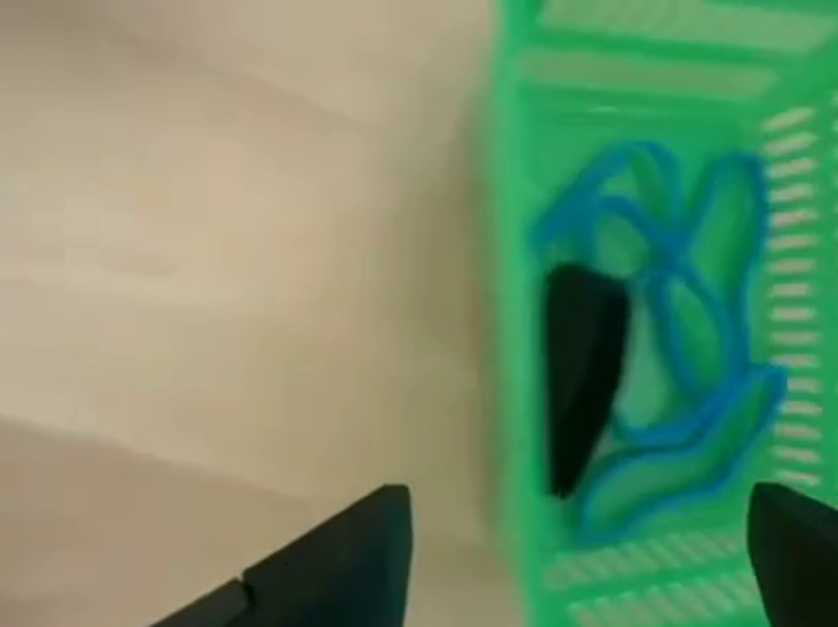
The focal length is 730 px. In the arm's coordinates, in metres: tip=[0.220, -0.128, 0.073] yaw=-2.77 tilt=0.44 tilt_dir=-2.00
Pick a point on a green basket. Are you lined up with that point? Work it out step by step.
Green basket: at (794, 80)
Where the gripper would land: (519, 481)
Gap right in the image ≈ 0.090 m
Gap up in the image ≈ 0.100 m
Image right, in the arm's axes = (cos(yaw), sin(yaw)) = (cos(-2.77), sin(-2.77)) = (-0.932, -0.363)
Image up, in the arm's axes = (-sin(yaw), cos(yaw)) = (0.363, -0.932)
Move = gap right × image right + gap up × image up = 0.090 × (-0.932, -0.363) + 0.100 × (0.363, -0.932) = (-0.048, -0.126) m
Target = tip + move = (0.220, -0.128) + (-0.048, -0.126) = (0.172, -0.254) m
Distance to move = √((-0.048)² + (-0.126)²) = 0.135 m
Lined up (within 0.02 m)? 0.135 ≥ 0.02, so no
